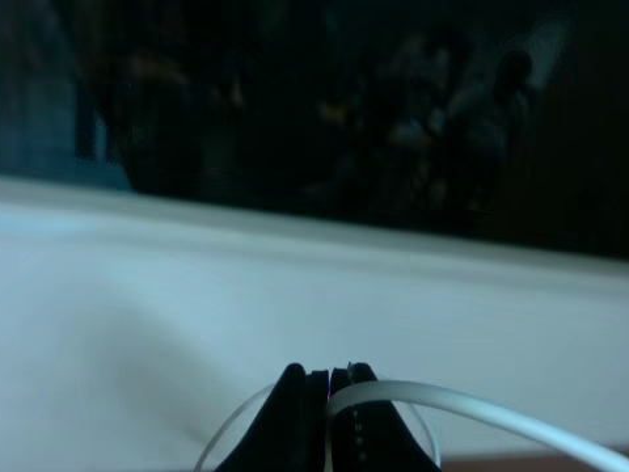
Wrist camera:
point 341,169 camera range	58.3 cm
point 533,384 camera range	65.5 cm
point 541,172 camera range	64.5 cm
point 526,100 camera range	59.1 cm
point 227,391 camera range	52.8 cm
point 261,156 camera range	55.5 cm
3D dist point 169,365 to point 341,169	32.6 cm
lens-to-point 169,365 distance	49.2 cm
